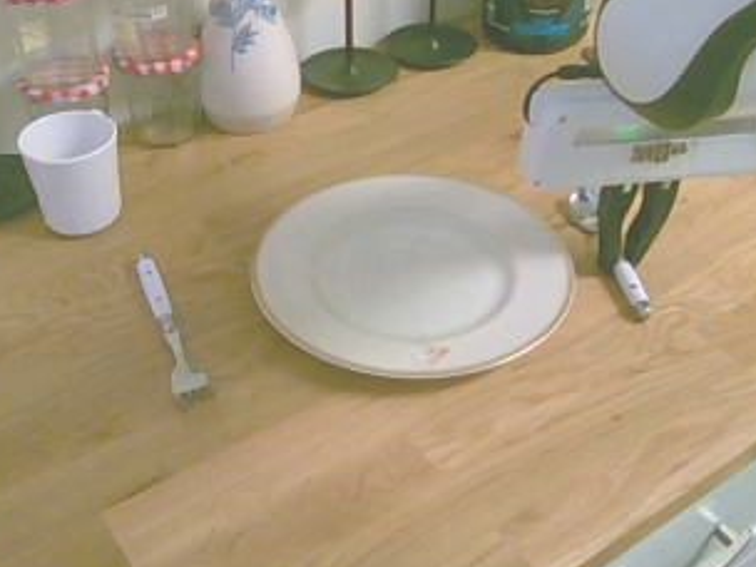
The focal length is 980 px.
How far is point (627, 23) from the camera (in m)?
0.533
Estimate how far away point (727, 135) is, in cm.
71.9
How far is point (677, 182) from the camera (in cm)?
75.1
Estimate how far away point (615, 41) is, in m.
0.543
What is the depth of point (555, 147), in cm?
70.7
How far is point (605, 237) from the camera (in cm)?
77.9
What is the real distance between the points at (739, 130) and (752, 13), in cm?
26.7
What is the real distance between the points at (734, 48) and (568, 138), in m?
0.216
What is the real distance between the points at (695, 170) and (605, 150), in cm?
7.7
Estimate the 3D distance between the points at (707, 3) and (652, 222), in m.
0.307
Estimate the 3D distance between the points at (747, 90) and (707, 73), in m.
0.036
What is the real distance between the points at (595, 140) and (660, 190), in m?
0.082
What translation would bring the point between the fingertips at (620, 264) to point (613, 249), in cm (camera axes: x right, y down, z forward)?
-1.4, -1.3, -2.6
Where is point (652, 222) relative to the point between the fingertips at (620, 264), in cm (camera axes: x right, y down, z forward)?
1.4, -3.5, -4.0
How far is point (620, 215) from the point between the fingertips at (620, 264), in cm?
6.5
